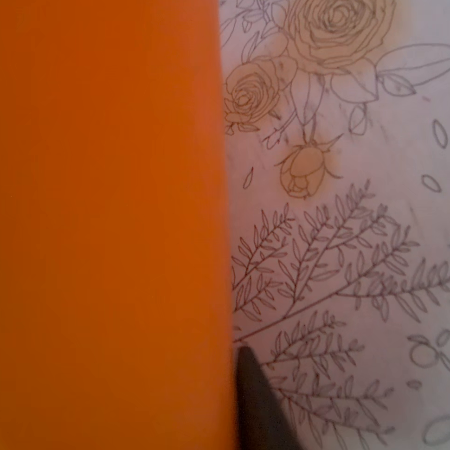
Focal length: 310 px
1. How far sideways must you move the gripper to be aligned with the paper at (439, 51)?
right: 7.9 centimeters
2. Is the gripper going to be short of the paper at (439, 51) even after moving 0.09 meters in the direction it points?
no
